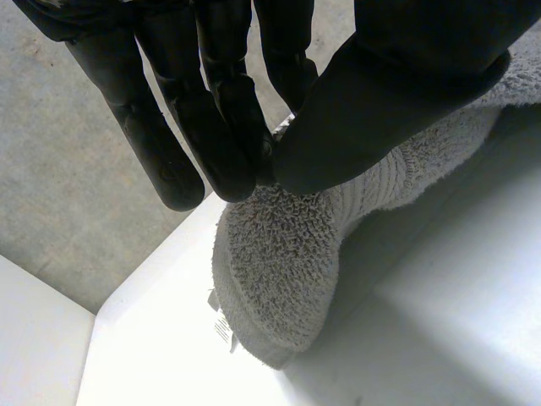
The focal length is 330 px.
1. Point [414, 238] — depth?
The camera is 25.2cm from point [414, 238].
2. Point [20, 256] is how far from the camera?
It's roughly 63.3cm from the lens.
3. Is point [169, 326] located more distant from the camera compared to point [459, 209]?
yes
